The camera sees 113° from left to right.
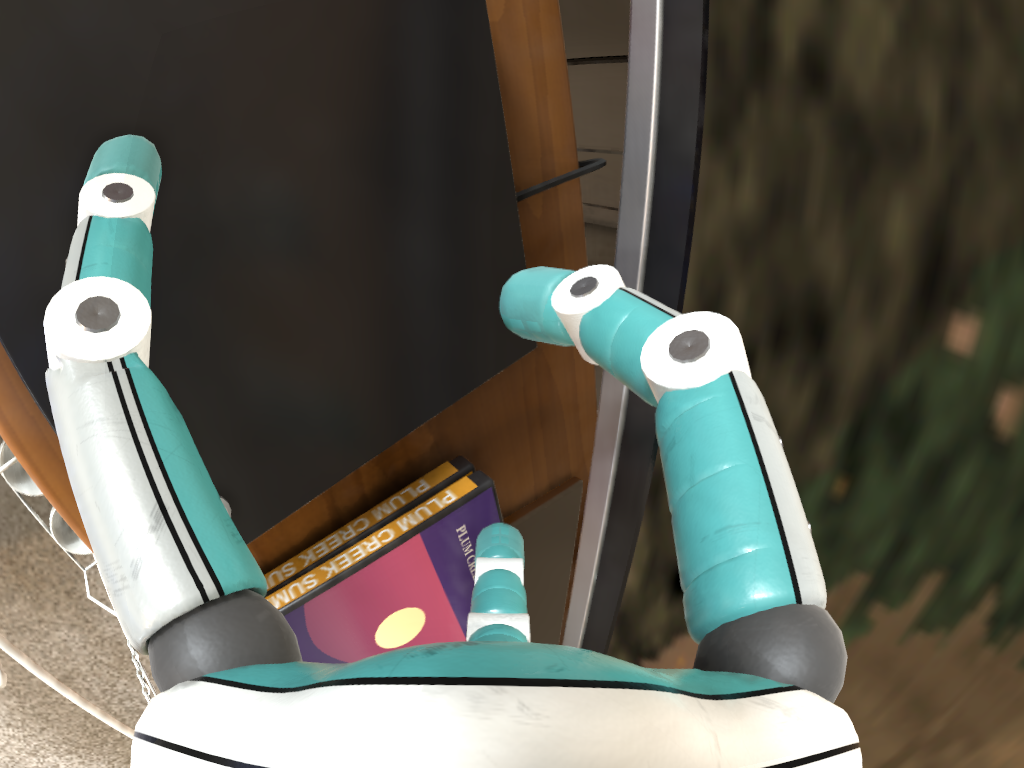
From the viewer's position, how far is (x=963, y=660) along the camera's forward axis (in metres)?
0.11

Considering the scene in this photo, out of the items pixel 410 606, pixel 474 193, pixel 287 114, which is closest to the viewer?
pixel 287 114

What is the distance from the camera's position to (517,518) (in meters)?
0.37

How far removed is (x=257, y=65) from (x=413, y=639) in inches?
11.44

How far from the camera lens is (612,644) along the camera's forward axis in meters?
0.24

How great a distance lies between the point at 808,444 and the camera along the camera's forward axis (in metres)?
0.14

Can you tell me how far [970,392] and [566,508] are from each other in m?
0.33

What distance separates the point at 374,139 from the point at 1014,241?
0.20m

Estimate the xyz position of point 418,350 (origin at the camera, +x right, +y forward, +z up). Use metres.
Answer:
(-0.038, 0.208, 0.014)

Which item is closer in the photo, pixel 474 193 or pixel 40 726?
pixel 474 193

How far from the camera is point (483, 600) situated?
5.83 inches

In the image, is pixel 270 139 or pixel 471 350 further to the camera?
pixel 471 350

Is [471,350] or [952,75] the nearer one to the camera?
[952,75]

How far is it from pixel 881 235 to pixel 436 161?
152 mm

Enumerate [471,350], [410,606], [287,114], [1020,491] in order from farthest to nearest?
[410,606] → [471,350] → [287,114] → [1020,491]

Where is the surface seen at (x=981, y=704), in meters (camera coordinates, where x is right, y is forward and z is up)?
(0.167, 0.104, -0.114)

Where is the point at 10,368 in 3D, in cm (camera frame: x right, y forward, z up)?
(-18.1, 12.4, 0.6)

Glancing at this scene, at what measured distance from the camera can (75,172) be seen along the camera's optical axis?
0.10 metres

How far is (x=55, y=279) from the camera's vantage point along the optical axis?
102 mm

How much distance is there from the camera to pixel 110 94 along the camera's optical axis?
9.5cm

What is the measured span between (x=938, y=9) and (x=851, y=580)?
0.18 m

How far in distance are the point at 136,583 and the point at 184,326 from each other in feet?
0.39

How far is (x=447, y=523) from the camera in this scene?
25.7 cm
